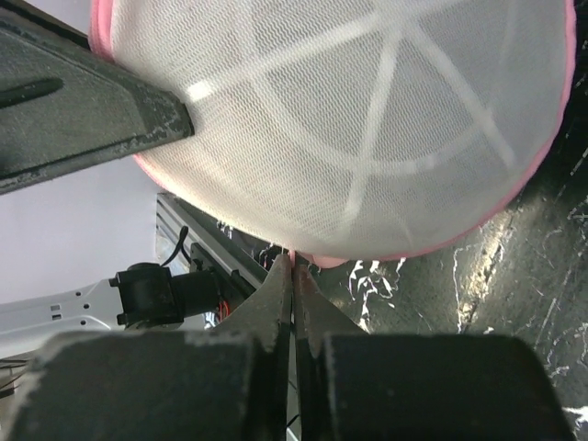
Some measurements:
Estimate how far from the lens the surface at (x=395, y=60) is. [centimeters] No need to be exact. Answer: approx. 10 cm
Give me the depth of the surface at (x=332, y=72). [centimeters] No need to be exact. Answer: approx. 10 cm
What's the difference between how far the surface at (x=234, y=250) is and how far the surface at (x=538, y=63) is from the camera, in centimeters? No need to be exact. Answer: approx. 39 cm
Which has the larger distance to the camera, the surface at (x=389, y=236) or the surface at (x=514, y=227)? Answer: the surface at (x=514, y=227)
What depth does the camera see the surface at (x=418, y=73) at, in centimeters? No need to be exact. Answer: approx. 11 cm
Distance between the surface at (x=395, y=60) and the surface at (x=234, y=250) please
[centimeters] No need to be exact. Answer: approx. 43 cm
